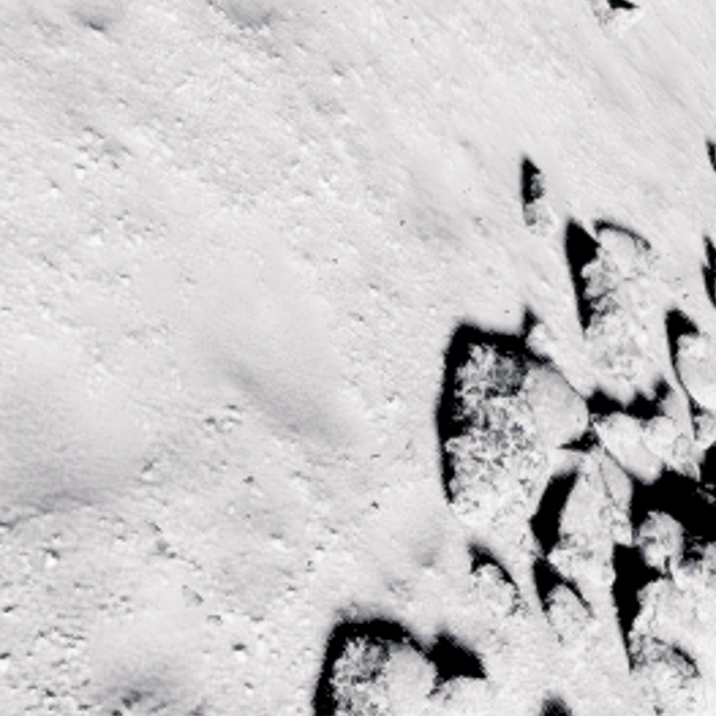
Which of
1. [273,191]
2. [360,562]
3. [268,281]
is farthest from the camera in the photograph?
[273,191]

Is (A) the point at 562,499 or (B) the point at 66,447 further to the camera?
(A) the point at 562,499

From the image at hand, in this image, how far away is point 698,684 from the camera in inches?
279

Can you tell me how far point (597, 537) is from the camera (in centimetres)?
693

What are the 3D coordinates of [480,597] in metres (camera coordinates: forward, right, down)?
(6.17, 0.87, 1.75)

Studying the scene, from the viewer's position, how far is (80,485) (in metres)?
4.41

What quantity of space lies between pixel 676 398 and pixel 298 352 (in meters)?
4.89

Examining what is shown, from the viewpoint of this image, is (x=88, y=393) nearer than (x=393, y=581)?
Yes

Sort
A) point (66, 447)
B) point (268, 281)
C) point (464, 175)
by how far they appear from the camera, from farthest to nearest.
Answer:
point (464, 175)
point (268, 281)
point (66, 447)

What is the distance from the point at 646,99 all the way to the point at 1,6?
836 centimetres

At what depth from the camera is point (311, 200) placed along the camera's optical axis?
6549mm

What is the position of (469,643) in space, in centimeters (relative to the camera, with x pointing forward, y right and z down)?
(596, 77, 202)

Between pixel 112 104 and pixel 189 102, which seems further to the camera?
pixel 189 102

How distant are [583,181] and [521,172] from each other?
1130 mm

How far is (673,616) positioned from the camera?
7.40m

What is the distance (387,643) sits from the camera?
17.4 feet

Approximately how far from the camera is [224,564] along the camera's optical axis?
190 inches

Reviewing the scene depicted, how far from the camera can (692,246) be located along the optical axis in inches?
428

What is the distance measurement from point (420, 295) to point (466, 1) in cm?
379

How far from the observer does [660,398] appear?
29.4ft

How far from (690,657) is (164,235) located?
219 inches

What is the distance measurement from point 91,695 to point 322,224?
3.75m

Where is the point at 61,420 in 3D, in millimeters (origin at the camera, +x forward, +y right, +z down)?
(4480, -1567, 345)
